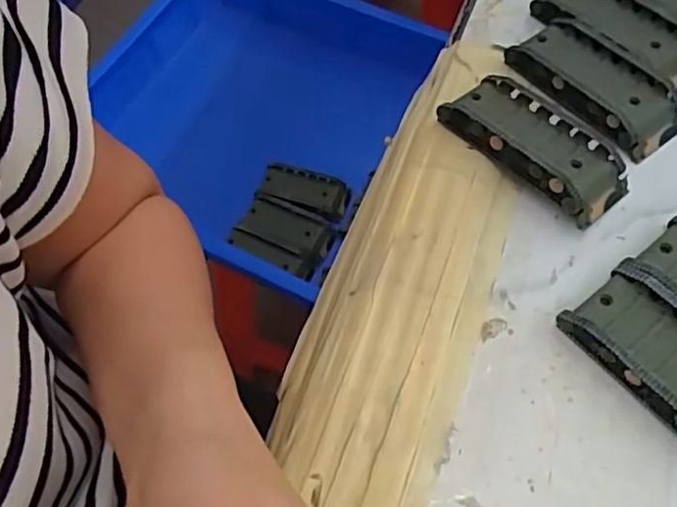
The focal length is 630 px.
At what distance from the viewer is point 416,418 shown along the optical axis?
27.3 centimetres

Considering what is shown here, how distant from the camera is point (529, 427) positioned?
274 mm

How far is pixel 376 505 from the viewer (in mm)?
256

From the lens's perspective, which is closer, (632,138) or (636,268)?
(636,268)

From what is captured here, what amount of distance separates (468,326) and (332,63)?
0.58 m

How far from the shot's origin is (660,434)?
27.3 cm

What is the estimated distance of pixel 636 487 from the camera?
26.2 cm

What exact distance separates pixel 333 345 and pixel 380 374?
2.6 cm

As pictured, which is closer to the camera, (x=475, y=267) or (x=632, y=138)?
(x=475, y=267)

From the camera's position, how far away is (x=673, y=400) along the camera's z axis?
10.35 inches

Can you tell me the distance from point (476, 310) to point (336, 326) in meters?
0.07

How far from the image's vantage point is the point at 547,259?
315 mm

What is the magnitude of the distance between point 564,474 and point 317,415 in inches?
4.12

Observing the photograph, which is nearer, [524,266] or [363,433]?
[363,433]

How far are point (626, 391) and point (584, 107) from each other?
0.16 meters

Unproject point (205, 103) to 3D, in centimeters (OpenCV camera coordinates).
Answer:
(-18.6, -21.0, 87.8)

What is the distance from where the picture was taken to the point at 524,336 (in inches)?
11.67

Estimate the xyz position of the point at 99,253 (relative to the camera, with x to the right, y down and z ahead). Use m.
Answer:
(-0.121, 0.000, 0.317)

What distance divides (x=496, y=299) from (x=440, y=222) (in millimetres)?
46

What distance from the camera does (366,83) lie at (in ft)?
2.63

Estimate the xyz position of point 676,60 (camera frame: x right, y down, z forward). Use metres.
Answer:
(0.195, -0.111, 0.372)

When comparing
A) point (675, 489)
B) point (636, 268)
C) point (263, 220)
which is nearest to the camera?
point (675, 489)

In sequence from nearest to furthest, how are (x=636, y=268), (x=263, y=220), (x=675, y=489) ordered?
1. (x=675, y=489)
2. (x=636, y=268)
3. (x=263, y=220)
